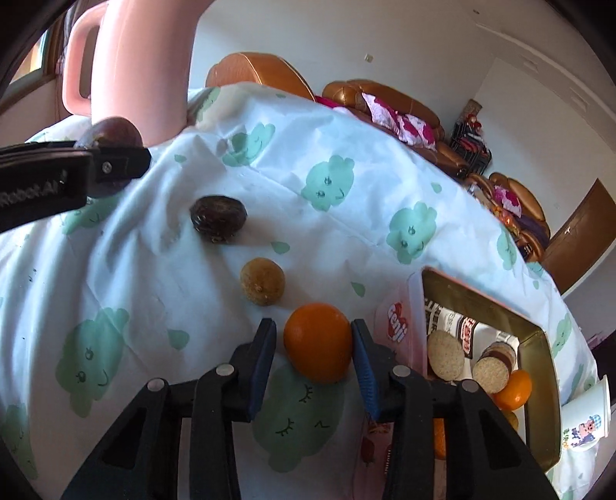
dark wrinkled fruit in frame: Y
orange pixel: column 318, row 342
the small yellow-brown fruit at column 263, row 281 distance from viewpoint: 12.5 centimetres
